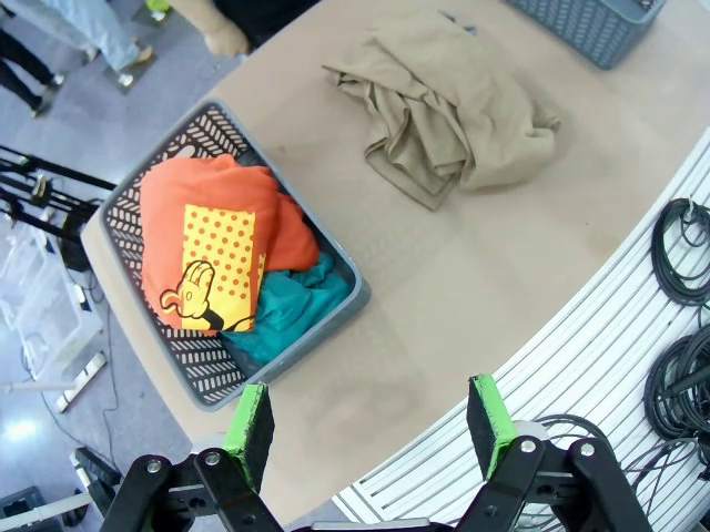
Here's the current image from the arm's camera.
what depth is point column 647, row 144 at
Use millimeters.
439
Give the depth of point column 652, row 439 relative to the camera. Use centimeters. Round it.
50
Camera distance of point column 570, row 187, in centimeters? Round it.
46
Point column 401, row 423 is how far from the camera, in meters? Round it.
0.46
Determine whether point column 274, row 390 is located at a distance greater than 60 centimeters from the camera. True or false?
False
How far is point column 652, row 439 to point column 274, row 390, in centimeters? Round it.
62
